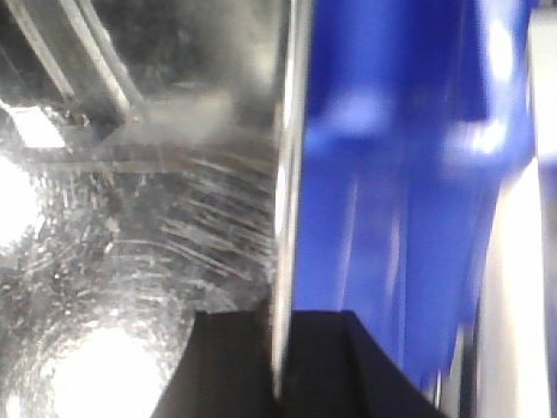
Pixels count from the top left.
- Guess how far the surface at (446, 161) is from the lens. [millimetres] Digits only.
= 214
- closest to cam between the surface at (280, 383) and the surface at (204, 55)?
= surface at (280, 383)
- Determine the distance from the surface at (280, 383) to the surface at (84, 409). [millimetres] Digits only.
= 145
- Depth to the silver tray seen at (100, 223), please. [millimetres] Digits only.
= 239
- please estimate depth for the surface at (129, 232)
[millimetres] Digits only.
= 232
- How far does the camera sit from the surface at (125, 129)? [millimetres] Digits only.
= 259
